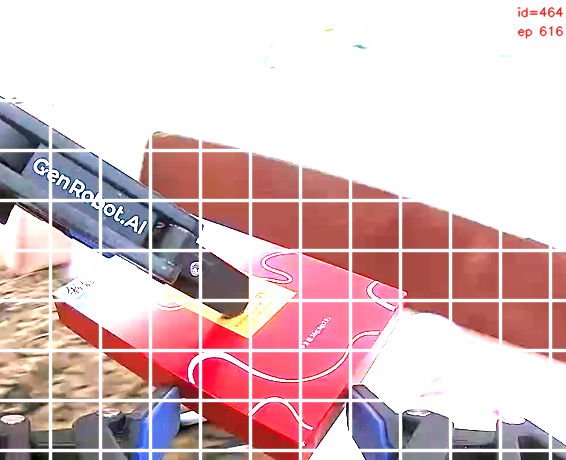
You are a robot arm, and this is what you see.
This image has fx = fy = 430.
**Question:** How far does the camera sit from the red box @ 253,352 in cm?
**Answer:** 13.5 centimetres

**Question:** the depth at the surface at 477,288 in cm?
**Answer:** 42.5 centimetres

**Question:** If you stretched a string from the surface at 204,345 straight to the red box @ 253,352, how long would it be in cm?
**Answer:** 1.6 centimetres

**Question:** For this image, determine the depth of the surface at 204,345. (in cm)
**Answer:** 13.6 centimetres

